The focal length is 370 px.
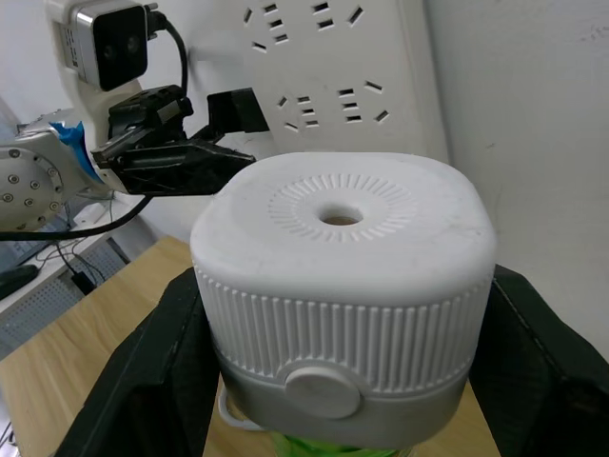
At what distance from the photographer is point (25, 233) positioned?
0.226 meters

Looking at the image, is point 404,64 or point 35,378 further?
point 35,378

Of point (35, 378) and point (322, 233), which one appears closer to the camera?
point (322, 233)

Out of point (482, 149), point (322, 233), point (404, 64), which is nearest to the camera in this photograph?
point (322, 233)

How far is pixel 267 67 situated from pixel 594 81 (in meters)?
0.129

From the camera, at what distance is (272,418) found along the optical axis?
0.073m

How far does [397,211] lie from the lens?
72 millimetres

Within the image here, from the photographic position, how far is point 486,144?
0.182 m

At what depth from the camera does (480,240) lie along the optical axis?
63 millimetres

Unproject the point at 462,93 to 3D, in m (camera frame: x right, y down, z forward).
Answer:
(0.076, -0.064, 0.174)

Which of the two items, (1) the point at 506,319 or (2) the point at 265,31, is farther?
(2) the point at 265,31

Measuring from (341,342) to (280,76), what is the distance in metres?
0.135

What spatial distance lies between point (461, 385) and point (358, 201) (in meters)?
0.041

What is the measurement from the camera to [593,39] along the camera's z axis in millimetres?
131

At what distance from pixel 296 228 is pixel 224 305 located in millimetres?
19

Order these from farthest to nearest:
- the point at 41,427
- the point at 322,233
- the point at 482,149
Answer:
the point at 41,427
the point at 482,149
the point at 322,233

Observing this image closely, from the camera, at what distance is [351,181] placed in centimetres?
8.3

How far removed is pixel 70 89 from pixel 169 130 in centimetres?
5.2

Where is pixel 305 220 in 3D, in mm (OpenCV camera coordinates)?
(0, -2, 71)

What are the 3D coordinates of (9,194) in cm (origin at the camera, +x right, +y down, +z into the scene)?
(-17.1, -2.0, 21.3)

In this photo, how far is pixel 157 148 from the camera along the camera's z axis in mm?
190

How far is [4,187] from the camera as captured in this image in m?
0.209

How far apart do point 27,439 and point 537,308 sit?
55.7cm
